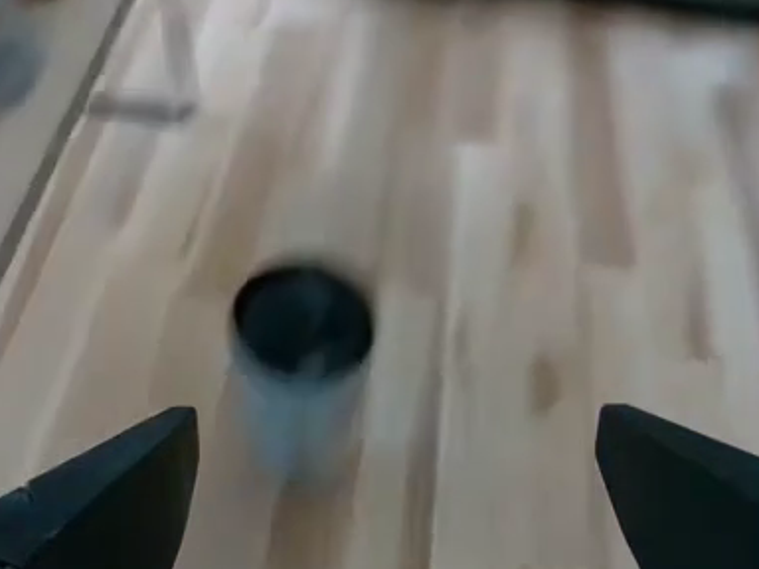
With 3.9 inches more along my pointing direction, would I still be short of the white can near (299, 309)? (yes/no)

yes

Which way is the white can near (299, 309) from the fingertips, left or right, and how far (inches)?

left: 1.1 inches

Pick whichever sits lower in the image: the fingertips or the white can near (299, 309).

the fingertips

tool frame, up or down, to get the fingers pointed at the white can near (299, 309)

down

